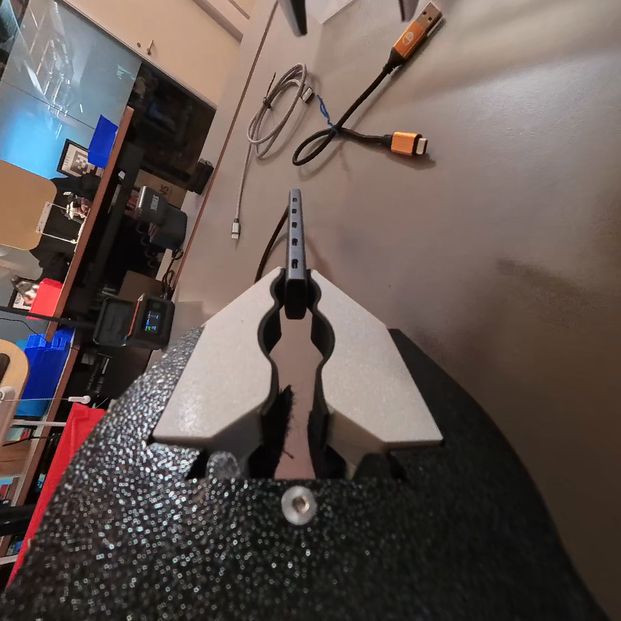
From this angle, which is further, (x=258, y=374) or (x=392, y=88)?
(x=392, y=88)

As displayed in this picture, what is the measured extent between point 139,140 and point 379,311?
4.13 m

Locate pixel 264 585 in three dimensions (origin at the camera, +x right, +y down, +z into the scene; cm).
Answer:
(-0.7, 3.9, 4.2)

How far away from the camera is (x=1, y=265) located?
8.870 feet

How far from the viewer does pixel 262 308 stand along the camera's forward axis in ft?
0.34

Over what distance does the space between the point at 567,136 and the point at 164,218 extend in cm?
53.2

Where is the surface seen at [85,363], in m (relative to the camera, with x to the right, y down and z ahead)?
(-1.301, 0.301, 1.634)

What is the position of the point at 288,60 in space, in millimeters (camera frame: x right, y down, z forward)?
(-30, -331, 375)

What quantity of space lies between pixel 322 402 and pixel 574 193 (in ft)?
0.41

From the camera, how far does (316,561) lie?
45 millimetres

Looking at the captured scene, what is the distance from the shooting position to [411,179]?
0.17 meters

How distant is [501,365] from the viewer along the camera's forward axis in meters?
0.12

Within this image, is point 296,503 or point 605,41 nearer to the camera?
point 296,503

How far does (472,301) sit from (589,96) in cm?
9.2

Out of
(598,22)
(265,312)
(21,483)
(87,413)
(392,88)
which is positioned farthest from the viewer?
(21,483)

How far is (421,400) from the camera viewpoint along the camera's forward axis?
2.93 inches

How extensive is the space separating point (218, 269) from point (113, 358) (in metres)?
0.37

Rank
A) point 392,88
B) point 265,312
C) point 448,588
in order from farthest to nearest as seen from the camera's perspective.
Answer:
1. point 392,88
2. point 265,312
3. point 448,588

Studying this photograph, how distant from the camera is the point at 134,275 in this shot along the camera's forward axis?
0.55 meters

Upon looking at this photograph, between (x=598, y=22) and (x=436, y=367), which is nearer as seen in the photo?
(x=436, y=367)

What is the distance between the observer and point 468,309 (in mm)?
133

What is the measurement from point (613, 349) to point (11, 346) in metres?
0.56

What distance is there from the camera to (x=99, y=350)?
0.56 meters
